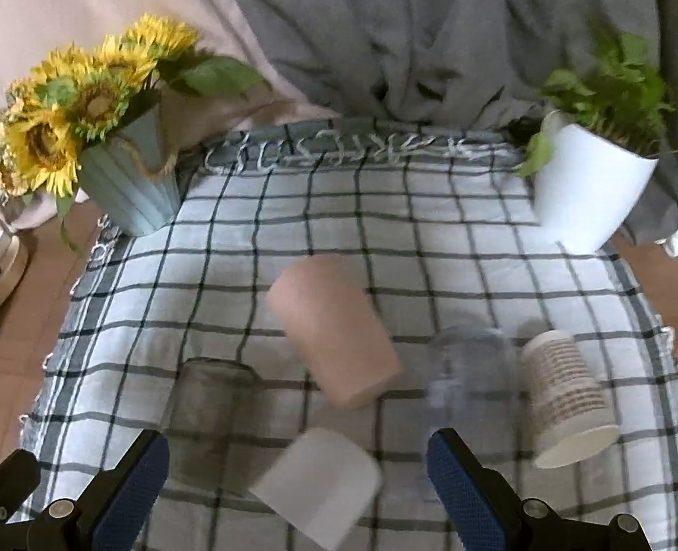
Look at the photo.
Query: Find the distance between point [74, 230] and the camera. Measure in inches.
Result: 18.8 in
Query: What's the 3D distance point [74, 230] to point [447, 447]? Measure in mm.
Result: 607 mm
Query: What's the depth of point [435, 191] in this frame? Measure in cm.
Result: 44.3 cm
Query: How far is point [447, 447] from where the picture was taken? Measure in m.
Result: 0.097 m
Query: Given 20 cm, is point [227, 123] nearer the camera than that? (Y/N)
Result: N
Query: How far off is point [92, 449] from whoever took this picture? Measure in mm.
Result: 246 mm
